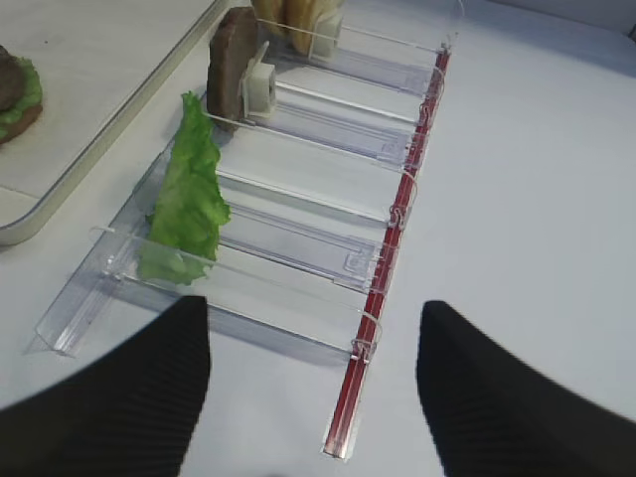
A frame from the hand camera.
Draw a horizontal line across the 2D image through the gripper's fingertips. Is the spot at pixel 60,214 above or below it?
Above.
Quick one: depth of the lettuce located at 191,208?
27.3 centimeters.
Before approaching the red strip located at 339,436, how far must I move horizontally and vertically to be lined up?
Right 1.1 centimeters; down 14.0 centimeters.
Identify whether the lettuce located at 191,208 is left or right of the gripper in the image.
Left.
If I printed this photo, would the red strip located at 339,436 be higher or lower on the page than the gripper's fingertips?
Lower.
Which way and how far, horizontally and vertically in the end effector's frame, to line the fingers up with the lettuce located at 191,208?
Left 7.1 centimeters; down 2.4 centimeters.
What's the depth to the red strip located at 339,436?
26.9 centimeters.
